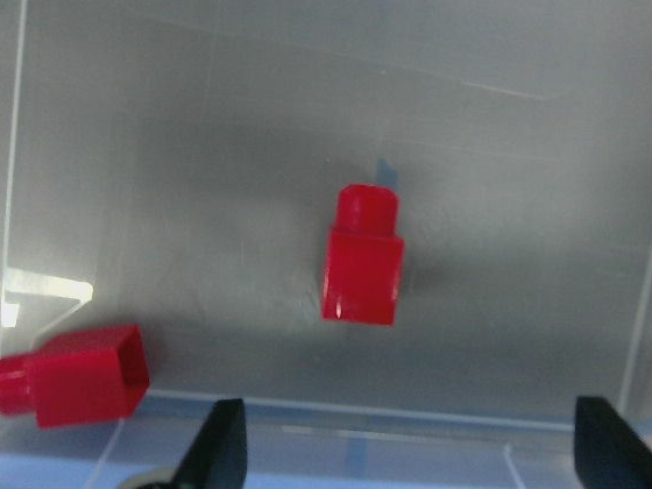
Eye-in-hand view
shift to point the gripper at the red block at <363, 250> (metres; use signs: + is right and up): [-0.015, 0.034]
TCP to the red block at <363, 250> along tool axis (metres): 0.071
